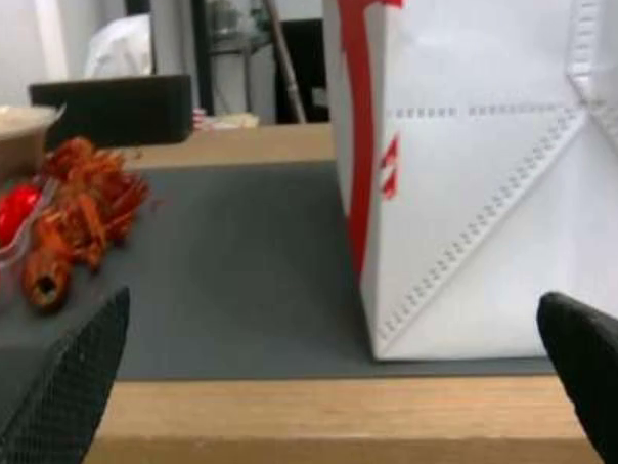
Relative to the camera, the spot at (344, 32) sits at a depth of 29 cm.
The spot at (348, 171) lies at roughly 31 cm from the camera.
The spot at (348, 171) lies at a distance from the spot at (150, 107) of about 53 cm.
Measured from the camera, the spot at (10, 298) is 33 cm away.
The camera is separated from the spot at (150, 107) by 76 cm.
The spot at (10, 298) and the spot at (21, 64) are 60 cm apart.
